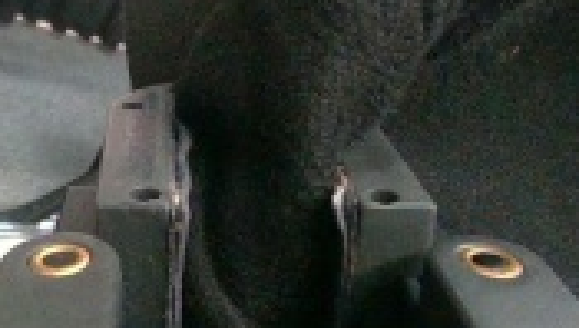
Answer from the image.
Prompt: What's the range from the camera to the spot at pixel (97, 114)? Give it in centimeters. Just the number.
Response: 222.2

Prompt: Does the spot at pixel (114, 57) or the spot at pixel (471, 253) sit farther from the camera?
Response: spot at pixel (114, 57)

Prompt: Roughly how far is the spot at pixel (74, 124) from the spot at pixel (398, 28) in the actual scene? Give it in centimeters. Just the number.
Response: 209.2

